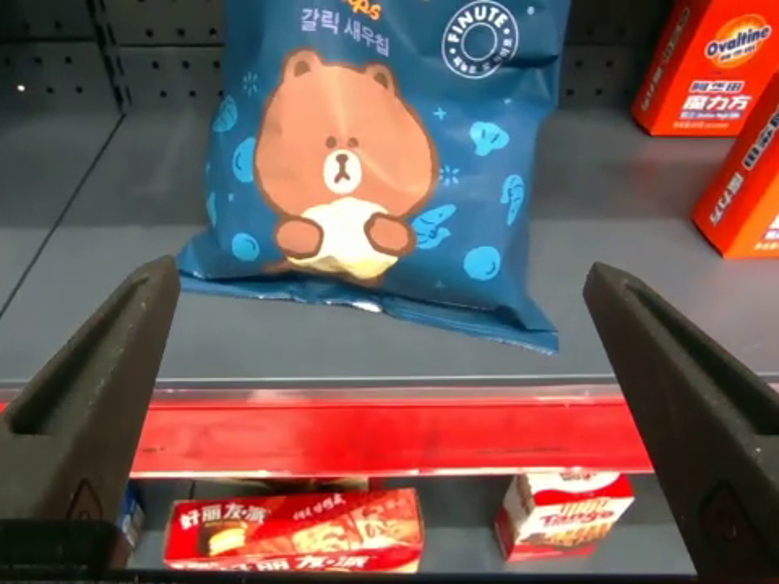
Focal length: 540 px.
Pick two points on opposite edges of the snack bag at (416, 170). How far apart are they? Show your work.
Physical size ≈ 14.2 cm
Edges: (208, 162), (531, 175)
Size in the image = √((531 - 208)² + (175 - 162)²) = 323 px
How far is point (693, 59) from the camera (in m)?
0.356
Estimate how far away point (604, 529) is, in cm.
50.2
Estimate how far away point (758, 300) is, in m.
0.269
